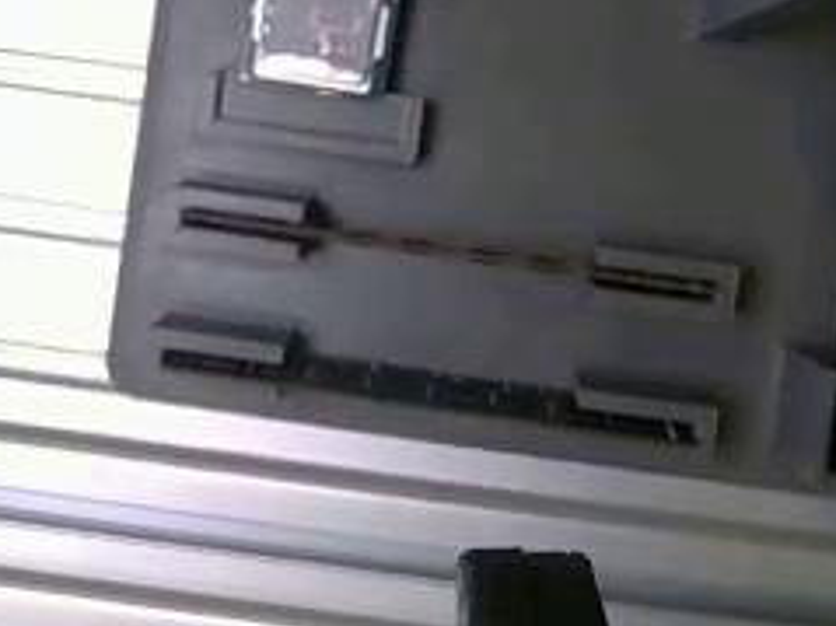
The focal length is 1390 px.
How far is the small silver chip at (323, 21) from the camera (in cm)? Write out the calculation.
Real span ≈ 3.6 cm
Edges: (252, 10), (390, 33)
Apparent span = sqrt((390 - 252)^2 + (33 - 10)^2) = 140 px
Distance from the camera = focal length * real span / apparent span = 1390 * 3.6 / 140 = 35.7 cm
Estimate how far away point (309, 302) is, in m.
0.365
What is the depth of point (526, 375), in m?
0.365
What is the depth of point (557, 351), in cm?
36.4
